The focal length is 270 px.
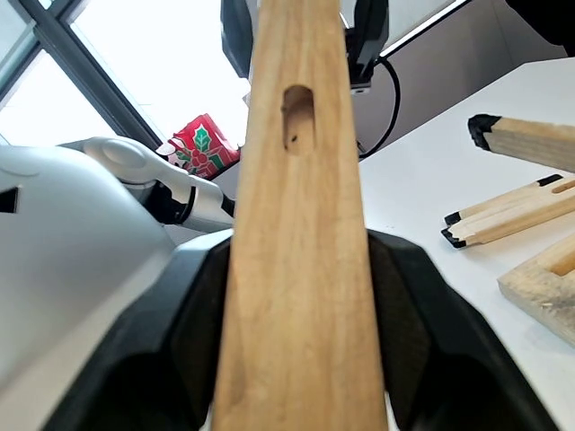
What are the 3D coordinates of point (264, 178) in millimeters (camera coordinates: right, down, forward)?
(-9, -17, 89)

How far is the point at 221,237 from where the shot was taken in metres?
0.08

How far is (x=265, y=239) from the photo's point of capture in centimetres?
8.1

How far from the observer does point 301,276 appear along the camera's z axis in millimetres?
76

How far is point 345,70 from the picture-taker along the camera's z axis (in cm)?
10.6

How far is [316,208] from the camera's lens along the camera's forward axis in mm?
84

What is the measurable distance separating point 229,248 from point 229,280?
0.01m

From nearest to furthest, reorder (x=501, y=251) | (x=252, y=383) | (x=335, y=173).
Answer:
(x=252, y=383) < (x=335, y=173) < (x=501, y=251)

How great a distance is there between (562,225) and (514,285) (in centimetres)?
9.9

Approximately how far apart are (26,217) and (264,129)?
0.446 feet

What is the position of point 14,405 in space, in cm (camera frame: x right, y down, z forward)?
(-12.0, 7.7, 11.4)

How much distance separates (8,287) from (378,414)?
16.2 cm

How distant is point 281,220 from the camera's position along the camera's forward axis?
3.27 inches

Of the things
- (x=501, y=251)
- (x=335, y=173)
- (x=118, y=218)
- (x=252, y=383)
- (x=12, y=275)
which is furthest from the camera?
(x=501, y=251)

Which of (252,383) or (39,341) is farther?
(39,341)

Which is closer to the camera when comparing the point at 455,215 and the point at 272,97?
the point at 272,97

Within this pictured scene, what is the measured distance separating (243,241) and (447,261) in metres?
0.32

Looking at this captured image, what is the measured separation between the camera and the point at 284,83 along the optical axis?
0.10 m

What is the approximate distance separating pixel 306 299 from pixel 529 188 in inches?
15.58

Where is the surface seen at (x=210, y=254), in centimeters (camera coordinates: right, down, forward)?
(-2.1, 0.7, 7.1)

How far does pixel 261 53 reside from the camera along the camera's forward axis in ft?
0.36

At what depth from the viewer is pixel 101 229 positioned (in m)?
0.16
